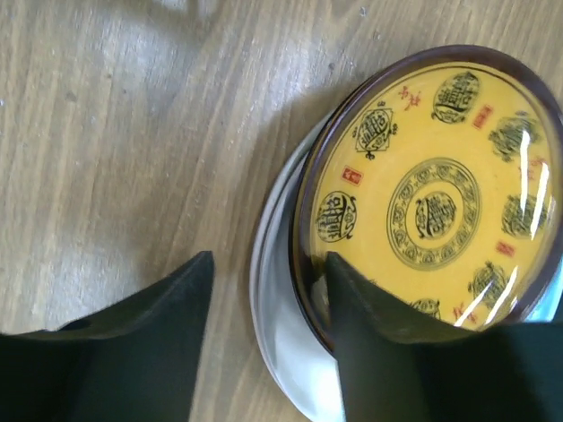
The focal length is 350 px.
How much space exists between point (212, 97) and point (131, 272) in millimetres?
86

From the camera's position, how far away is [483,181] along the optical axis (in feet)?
0.556

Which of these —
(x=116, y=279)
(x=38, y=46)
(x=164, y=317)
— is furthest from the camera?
(x=116, y=279)

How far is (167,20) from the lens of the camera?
0.472 feet

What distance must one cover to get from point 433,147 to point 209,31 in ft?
0.363

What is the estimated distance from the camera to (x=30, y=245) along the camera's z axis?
0.467ft

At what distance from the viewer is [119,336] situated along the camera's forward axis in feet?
0.219

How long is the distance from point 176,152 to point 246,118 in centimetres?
3.5

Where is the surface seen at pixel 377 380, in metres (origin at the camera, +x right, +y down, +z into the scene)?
(0.019, 0.034, 0.069)

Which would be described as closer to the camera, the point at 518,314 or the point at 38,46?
the point at 38,46

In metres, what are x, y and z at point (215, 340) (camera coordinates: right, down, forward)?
(-0.034, 0.066, 0.177)

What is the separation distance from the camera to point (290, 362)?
0.166 meters

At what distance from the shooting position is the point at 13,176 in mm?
136

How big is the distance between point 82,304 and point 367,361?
0.131 metres

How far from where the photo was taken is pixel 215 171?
0.531 ft

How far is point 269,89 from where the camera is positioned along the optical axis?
0.536ft

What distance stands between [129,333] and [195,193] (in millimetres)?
96

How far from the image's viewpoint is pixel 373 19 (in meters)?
0.174

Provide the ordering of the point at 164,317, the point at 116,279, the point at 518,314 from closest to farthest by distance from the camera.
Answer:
the point at 164,317 → the point at 116,279 → the point at 518,314

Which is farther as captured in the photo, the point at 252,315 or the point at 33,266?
the point at 252,315

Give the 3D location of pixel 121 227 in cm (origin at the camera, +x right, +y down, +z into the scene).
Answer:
(-7.0, 0.7, 15.3)

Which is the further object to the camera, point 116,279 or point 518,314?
point 518,314

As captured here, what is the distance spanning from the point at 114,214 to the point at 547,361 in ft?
0.505
